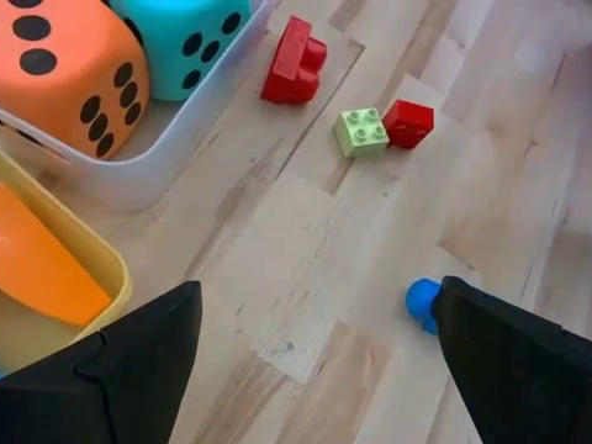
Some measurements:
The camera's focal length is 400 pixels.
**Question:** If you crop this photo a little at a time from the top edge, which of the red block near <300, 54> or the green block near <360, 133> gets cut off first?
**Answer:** the red block

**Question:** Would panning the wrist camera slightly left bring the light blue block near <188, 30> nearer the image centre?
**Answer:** yes

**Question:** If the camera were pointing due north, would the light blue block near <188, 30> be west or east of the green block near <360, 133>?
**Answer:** west

